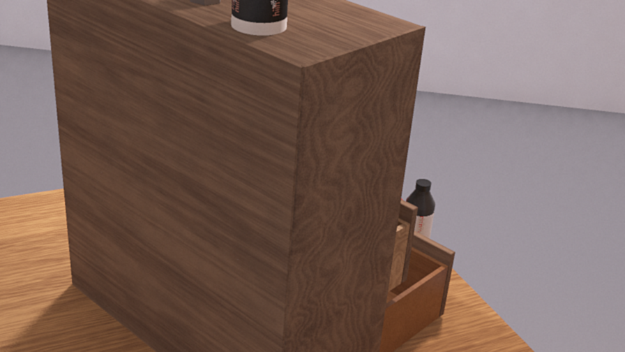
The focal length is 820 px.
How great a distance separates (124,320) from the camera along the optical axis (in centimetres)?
138.1

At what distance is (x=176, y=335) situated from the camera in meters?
1.275

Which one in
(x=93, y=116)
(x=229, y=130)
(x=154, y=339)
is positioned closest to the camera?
(x=229, y=130)

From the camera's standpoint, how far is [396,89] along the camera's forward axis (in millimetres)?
1051

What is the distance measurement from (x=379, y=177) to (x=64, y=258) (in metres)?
0.726

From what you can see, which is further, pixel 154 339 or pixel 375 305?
pixel 154 339

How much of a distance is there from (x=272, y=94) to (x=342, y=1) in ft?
0.795

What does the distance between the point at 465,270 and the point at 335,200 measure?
1.943 metres

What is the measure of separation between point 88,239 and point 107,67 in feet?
1.128

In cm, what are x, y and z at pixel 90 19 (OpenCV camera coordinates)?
(-31.2, -22.0, 115.7)

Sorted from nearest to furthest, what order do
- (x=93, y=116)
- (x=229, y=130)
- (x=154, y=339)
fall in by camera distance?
(x=229, y=130), (x=93, y=116), (x=154, y=339)

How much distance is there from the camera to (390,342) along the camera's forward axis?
1351 mm

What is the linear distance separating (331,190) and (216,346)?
13.11 inches

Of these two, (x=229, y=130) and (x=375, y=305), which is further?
(x=375, y=305)

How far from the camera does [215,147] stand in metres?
1.051

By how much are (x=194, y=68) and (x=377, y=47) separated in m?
0.230

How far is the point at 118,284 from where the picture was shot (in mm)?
1355

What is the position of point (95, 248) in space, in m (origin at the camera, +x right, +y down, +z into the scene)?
(-0.362, 0.120, 1.370)

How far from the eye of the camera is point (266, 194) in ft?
3.313

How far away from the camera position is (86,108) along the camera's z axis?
1242 mm

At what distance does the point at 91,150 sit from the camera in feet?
4.177

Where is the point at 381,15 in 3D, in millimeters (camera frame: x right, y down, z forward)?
(91, -211, 1077)

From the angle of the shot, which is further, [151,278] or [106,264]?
[106,264]
